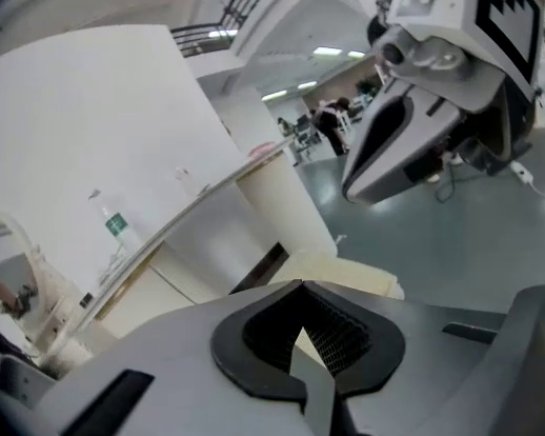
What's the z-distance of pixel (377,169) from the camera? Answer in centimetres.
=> 8.0 centimetres.
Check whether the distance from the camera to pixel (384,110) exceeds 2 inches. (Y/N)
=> Y
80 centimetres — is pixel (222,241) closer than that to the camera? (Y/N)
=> N
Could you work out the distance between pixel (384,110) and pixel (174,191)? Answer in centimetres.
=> I'd say 96.3 centimetres.
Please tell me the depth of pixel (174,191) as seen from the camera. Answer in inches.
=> 32.1 inches, roughly.
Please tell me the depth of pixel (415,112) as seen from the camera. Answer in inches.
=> Looks like 2.3 inches.
